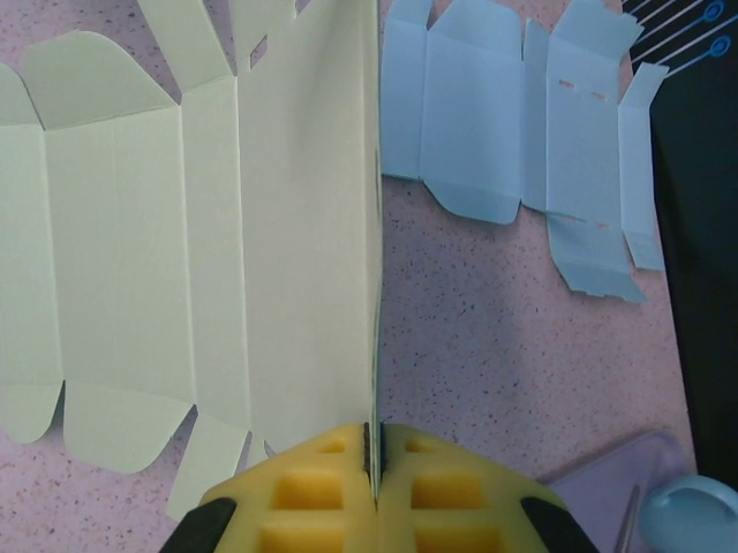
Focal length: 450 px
depth of point (574, 430)
Estimated at 40.8 cm.

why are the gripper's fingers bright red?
they're not red, they're yellow.

I'd like the distance from the camera to the green sheet near (232, 230).
That's 18.2 cm.

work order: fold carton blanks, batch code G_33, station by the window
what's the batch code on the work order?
the batch code is G_33.

please estimate depth for point (9, 436)
24.8 cm, roughly.

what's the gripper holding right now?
it's pinching the edge of a pale, flattened cardboard box.

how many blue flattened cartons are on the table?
there's one blue flattened carton.

